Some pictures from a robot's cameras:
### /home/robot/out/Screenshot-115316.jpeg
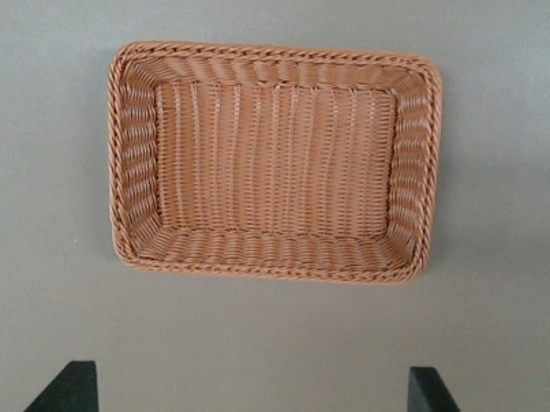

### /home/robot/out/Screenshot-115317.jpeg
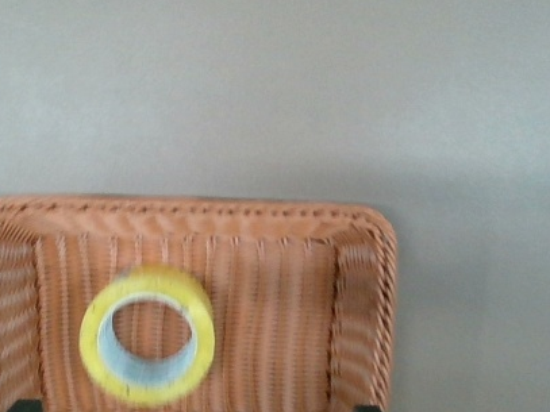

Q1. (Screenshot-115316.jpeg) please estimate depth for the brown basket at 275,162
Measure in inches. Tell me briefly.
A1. 24.3 inches, roughly.

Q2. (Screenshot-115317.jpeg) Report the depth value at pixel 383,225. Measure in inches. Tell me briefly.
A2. Roughly 16.9 inches from the viewpoint.

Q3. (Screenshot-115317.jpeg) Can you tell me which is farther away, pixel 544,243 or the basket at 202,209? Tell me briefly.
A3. Pixel 544,243 is more distant.

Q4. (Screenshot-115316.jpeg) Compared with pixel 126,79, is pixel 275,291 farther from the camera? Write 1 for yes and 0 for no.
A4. 1

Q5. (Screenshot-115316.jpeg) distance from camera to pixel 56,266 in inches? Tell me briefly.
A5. Looks like 25.7 inches.

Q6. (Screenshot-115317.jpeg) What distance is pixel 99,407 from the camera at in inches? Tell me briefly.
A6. 18.8 inches.

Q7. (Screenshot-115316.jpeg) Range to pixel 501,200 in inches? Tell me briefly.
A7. 24.3 inches.

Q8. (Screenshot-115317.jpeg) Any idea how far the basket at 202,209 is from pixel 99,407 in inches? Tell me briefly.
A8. Approximately 8.9 inches.

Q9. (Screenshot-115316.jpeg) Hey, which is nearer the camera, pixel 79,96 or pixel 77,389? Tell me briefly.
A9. Pixel 77,389 is nearer the lens.

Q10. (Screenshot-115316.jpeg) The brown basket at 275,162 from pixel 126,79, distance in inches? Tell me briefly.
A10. approx 7.3 inches

